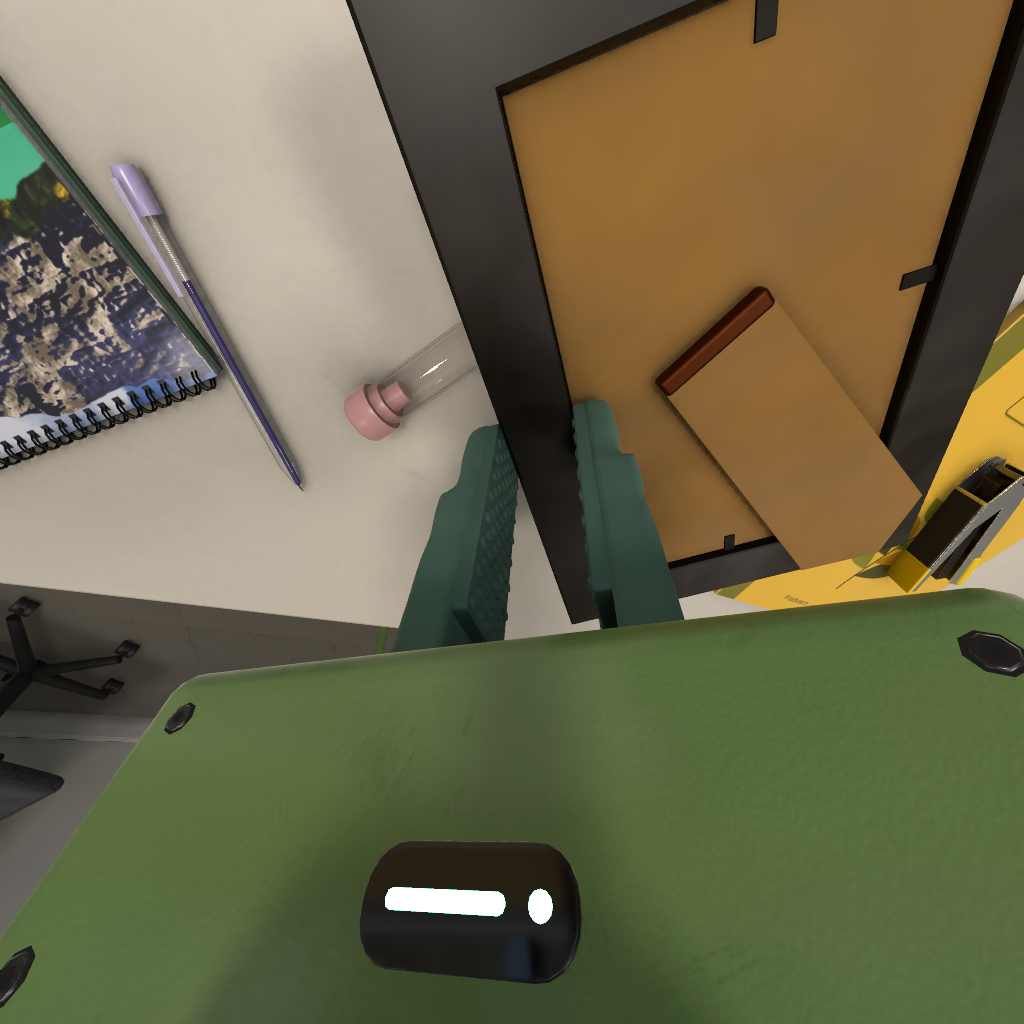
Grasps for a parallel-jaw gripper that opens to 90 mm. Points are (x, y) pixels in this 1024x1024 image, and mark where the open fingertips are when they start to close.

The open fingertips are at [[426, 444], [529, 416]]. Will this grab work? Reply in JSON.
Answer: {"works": false, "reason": "misses"}

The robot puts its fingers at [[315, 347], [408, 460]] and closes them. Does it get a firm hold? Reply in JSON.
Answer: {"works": true}

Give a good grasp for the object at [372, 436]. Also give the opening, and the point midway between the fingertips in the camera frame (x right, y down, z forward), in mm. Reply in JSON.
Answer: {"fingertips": [[330, 370], [434, 422]], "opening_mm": 52, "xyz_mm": [-61, -55, 195]}

